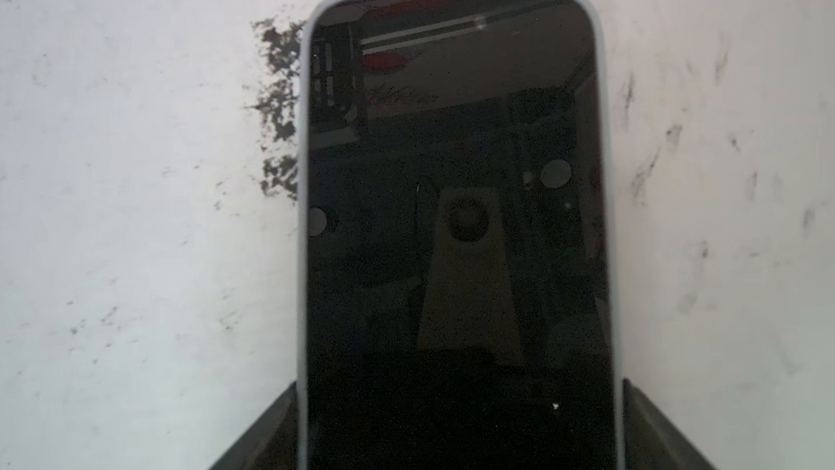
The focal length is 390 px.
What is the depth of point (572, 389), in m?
0.09
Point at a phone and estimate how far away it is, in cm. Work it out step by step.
Pixel: (462, 430)
Edges: (300, 262), (607, 261)
Size in pixels = sqrt((607 - 300)**2 + (262 - 261)**2) = 307 px
Real size ~ 7.3 cm
Depth = focal length * real size / size in pixels = 390 * 7.3 / 307 = 9.3 cm
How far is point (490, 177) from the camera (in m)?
0.09
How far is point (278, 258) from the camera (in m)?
0.10
